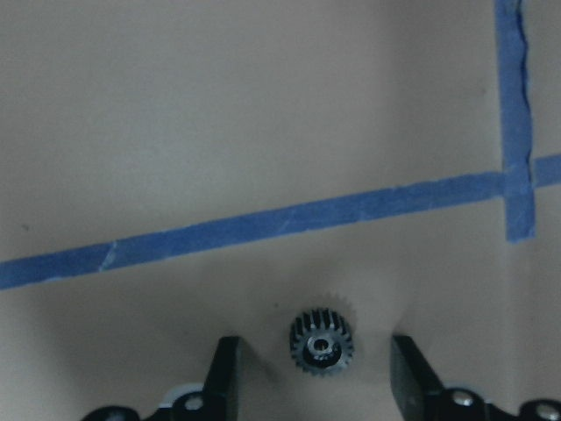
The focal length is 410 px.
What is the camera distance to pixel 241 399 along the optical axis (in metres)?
0.157

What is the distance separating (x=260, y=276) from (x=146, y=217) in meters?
0.044

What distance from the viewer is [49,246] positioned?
0.140 metres

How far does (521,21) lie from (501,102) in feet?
0.077

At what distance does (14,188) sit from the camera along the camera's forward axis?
13.4 centimetres

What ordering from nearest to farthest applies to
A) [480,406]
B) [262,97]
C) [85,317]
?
[480,406] → [262,97] → [85,317]

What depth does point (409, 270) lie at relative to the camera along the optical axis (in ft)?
0.468

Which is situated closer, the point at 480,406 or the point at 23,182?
the point at 480,406

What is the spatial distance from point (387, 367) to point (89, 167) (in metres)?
0.128

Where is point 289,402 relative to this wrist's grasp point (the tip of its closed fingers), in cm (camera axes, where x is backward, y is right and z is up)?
(0.3, -1.0, -1.6)

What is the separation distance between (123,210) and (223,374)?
0.063 metres

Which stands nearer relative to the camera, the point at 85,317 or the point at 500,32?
the point at 500,32

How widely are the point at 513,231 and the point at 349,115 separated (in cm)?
7.0

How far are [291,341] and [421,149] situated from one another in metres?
0.080

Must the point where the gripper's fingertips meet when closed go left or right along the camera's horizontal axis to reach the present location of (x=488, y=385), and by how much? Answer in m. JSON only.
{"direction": "right", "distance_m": 0.067}

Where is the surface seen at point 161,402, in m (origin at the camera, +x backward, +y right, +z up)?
(-0.157, -0.047, -0.073)

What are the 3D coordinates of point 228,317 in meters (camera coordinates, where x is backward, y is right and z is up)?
(-0.147, -0.020, -0.038)

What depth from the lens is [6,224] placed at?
0.452 ft

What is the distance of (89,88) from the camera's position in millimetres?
126

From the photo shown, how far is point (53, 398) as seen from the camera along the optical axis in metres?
0.157

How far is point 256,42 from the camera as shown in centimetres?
12.2

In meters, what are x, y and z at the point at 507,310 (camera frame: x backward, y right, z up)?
(-0.147, 0.081, -0.036)

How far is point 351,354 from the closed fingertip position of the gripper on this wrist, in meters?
0.018

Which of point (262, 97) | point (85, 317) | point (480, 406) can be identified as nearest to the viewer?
point (480, 406)

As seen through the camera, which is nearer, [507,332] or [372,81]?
[372,81]

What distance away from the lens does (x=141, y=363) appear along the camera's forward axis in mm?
152
